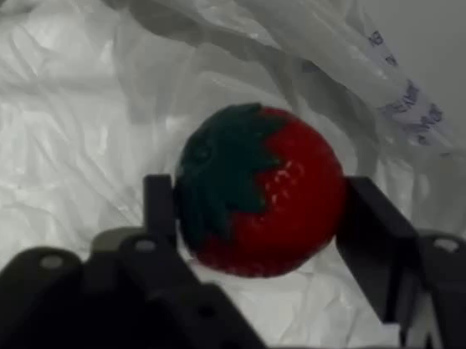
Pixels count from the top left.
How wide is the strawberry, for grasping purposes?
[A] 38 centimeters
[B] 4 centimeters
[C] 9 centimeters
[D] 18 centimeters

B

